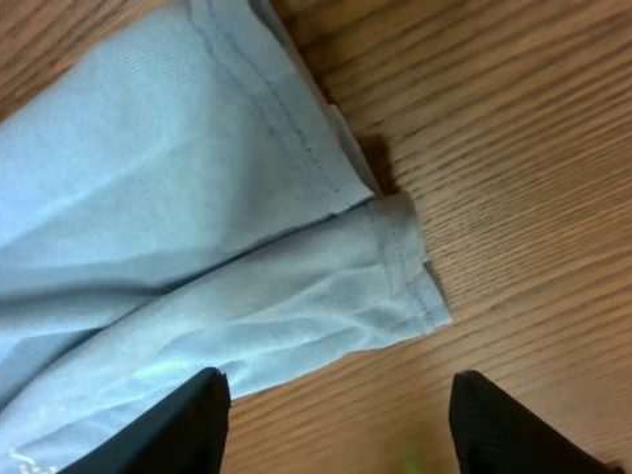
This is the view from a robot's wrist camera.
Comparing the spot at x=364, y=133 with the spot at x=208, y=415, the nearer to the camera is the spot at x=208, y=415.
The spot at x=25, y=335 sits 19 cm from the camera.
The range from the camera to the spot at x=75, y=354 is 18 cm.
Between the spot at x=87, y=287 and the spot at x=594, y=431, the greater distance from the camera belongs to the spot at x=594, y=431.
